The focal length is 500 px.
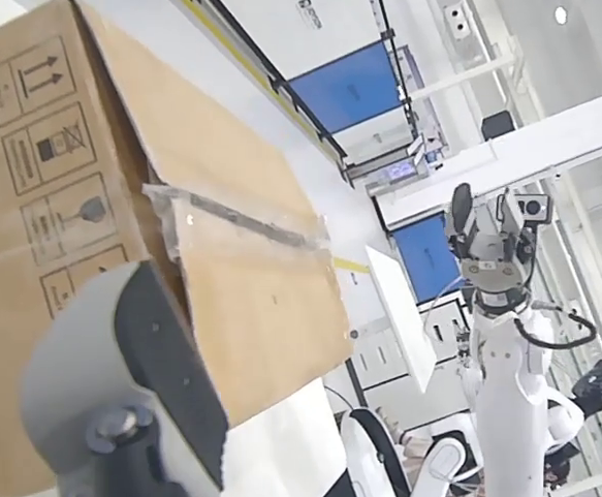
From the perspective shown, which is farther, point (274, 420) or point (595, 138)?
point (595, 138)

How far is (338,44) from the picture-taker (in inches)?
166.46

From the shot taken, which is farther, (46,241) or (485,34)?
(485,34)

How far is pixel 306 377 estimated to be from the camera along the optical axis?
0.39 meters

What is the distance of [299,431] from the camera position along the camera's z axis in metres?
0.75

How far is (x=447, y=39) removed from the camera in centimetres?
614.3

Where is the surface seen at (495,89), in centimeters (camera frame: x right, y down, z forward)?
(258.2, -216.5, 638.8)

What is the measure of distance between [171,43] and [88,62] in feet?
8.97

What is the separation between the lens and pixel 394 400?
130.72 inches

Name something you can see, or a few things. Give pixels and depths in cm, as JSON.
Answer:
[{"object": "box", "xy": [41, 230], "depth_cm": 27.9}]

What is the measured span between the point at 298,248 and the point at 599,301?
281.67 inches

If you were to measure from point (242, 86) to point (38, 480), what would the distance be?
12.037 feet

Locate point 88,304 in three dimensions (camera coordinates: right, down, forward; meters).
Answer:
(-0.037, 0.010, 0.096)

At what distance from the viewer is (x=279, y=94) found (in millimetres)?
4596

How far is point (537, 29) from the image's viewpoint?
5.90 metres

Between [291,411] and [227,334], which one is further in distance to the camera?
[291,411]

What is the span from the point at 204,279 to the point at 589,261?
7307 mm

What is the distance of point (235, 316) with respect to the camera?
0.980 feet
